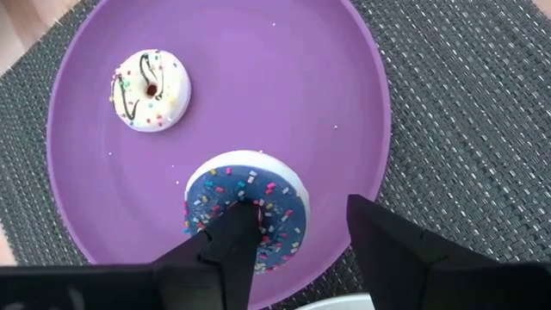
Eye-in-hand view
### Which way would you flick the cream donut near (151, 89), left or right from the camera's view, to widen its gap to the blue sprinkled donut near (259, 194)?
left

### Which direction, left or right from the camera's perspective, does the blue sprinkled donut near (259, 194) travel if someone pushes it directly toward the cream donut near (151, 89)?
left

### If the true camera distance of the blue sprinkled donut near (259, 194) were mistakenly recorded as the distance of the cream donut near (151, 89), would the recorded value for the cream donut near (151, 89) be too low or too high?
too low

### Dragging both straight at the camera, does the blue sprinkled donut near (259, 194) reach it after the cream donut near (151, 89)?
no

